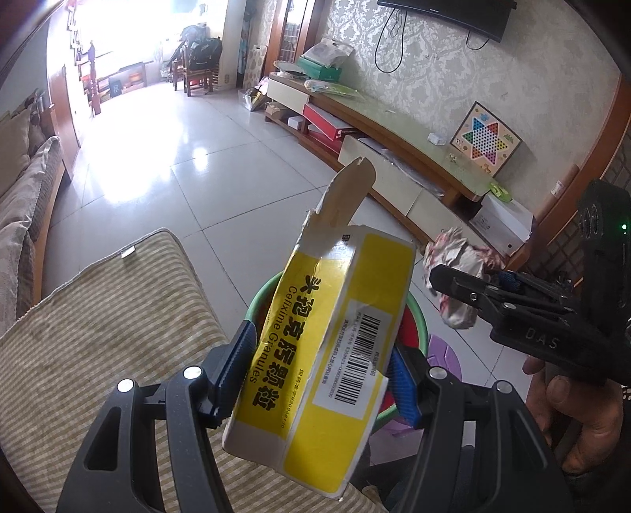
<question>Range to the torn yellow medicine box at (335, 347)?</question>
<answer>It's 8.9 centimetres away.</answer>
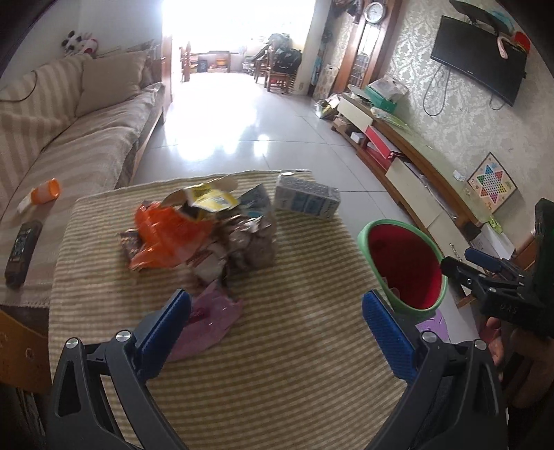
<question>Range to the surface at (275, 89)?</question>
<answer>It's 249.7 centimetres away.</answer>
